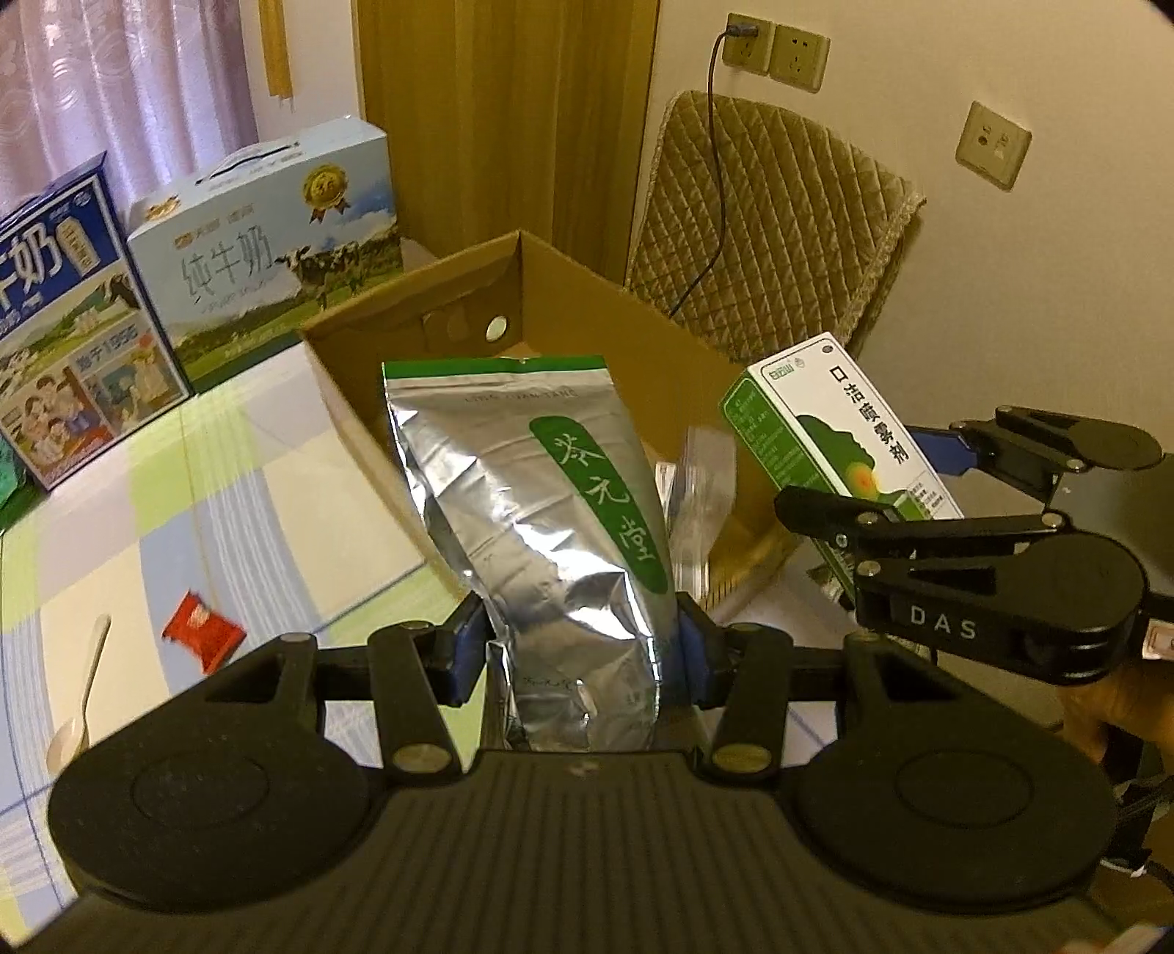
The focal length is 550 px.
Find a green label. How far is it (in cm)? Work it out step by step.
Location: (564, 439)
Opposite edges: (549, 416), (668, 581)
Size in pixels = √((668 − 549)² + (581 − 416)²) = 203 px
Real size ≈ 5.6 cm
Distance from the camera = focal length × real size / size in pixels = 550 × 5.6 / 203 = 15.2 cm
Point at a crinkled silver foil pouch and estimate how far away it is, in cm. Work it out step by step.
Location: (523, 461)
Opposite edges: (459, 574), (660, 507)
Size in pixels = √((660 − 459)² + (574 − 507)²) = 212 px
Real size ≈ 5.6 cm
Distance from the camera = focal length × real size / size in pixels = 550 × 5.6 / 212 = 14.5 cm
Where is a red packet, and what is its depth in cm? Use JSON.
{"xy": [193, 627], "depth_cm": 32.0}
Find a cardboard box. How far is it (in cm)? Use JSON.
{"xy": [242, 249], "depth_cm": 42.1}
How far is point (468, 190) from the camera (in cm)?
70.3
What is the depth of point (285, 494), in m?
0.422
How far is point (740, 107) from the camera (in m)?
0.642
